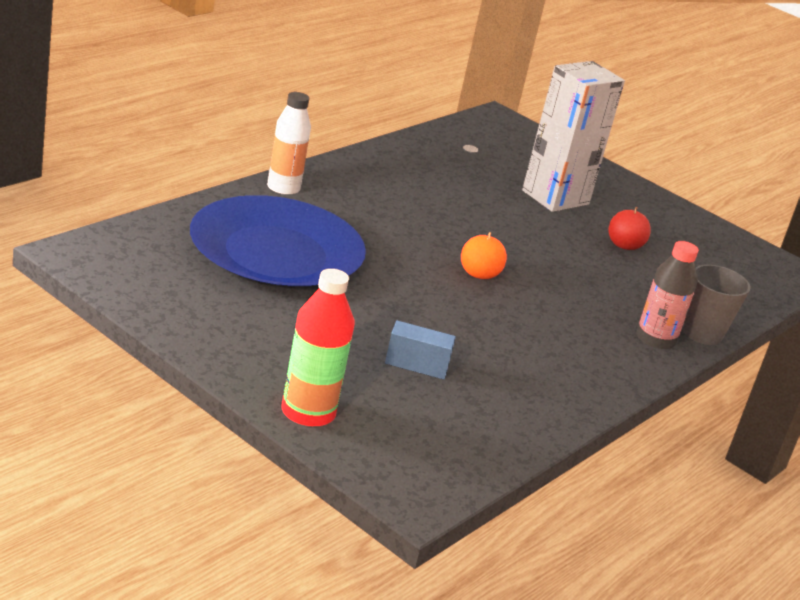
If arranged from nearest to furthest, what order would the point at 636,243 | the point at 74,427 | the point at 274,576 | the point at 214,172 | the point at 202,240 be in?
the point at 202,240, the point at 636,243, the point at 274,576, the point at 74,427, the point at 214,172

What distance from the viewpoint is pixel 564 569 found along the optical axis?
279.7cm

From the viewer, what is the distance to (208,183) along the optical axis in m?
3.87

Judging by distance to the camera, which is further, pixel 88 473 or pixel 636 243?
pixel 88 473

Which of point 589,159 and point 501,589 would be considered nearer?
point 589,159

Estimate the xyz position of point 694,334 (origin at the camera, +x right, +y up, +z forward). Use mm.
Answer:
(388, -45, 1885)

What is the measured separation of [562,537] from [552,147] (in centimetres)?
104.7

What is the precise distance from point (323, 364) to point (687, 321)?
58.6 centimetres

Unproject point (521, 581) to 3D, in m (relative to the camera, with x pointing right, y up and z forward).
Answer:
(0.233, -0.540, 2.743)

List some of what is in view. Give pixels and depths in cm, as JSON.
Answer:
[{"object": "block", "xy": [420, 349], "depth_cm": 168.6}, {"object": "bottle", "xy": [669, 298], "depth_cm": 181.8}]

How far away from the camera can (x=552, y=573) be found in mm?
2780

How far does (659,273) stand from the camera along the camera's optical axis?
5.976 ft

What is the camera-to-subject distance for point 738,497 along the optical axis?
3.11 m

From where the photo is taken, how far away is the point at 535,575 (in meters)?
2.77

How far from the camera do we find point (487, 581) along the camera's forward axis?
2.73 meters

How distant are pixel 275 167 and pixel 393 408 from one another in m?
0.52

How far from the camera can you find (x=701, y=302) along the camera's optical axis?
1.86 metres

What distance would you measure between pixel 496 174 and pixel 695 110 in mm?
2973
